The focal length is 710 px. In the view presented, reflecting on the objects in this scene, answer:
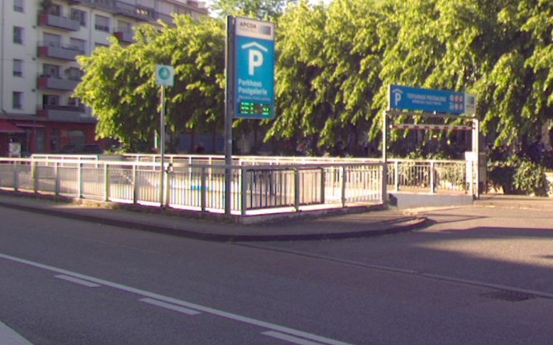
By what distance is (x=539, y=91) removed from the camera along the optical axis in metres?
17.2

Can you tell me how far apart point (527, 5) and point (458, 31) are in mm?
2116

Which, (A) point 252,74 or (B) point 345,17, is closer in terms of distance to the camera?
(A) point 252,74

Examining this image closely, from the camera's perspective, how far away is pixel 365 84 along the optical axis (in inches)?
1022

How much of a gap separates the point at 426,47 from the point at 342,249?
1185 centimetres

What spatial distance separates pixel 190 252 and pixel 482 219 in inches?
270

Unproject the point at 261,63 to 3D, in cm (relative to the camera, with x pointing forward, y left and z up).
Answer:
(1489, 26, 221)

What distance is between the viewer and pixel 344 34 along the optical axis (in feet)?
91.5

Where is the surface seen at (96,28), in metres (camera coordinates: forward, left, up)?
(76.20, 17.95, 14.40)

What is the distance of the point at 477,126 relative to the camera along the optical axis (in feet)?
66.8

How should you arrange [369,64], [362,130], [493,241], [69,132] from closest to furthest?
[493,241] < [369,64] < [362,130] < [69,132]

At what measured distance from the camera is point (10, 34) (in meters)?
66.4

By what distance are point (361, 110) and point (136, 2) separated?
59226mm

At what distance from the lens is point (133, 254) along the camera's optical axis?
1104cm

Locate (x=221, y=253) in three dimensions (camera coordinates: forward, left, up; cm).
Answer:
(1126, 78, -119)

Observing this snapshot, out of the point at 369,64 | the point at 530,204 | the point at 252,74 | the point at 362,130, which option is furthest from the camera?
the point at 362,130

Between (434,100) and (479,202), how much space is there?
3269 mm

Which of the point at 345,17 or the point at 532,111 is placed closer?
the point at 532,111

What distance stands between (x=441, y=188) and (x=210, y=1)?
1400 inches

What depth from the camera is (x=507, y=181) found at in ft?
65.4

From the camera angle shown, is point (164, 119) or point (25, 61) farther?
point (25, 61)

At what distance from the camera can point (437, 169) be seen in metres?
19.9

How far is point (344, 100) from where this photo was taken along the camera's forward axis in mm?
26958
